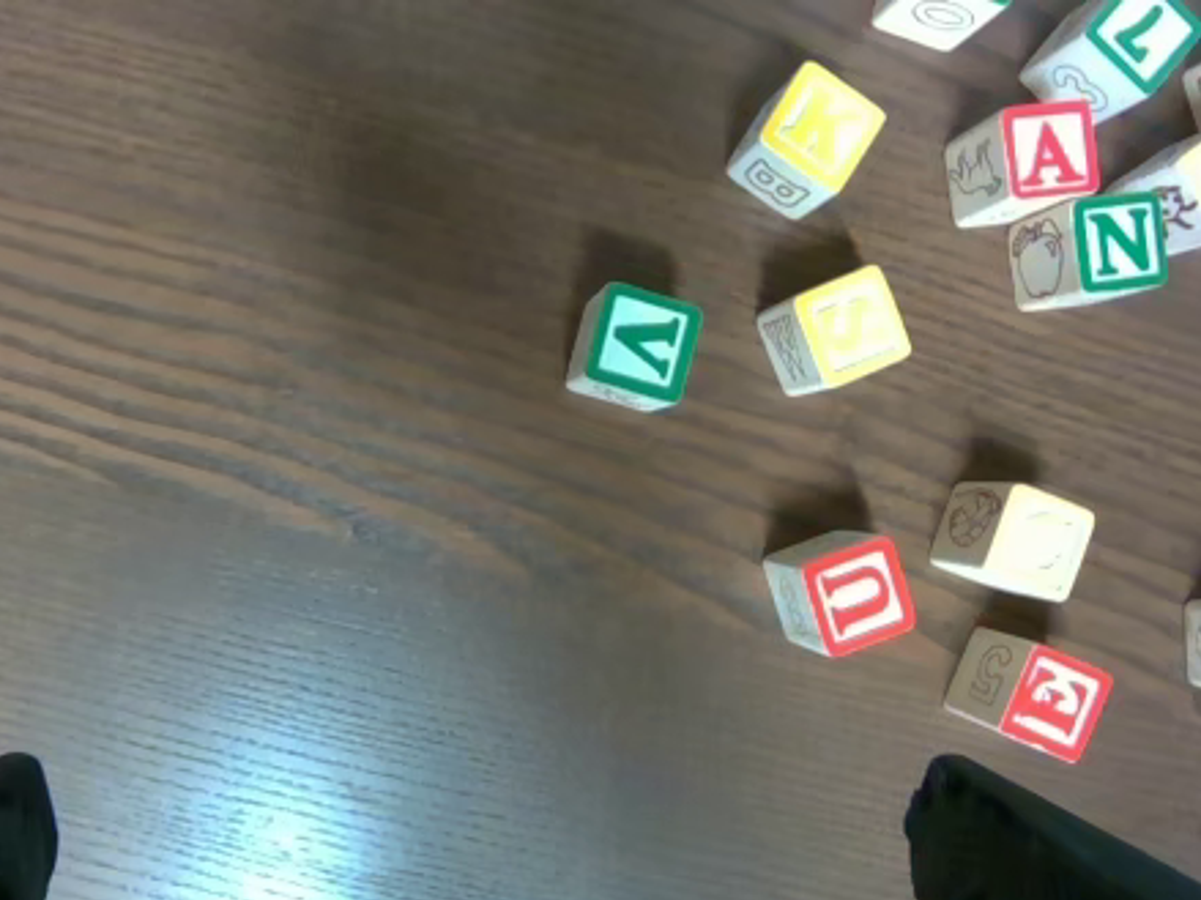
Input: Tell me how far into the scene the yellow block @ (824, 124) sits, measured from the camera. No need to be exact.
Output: 0.26 meters.
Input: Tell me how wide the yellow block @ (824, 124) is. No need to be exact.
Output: 0.03 meters.
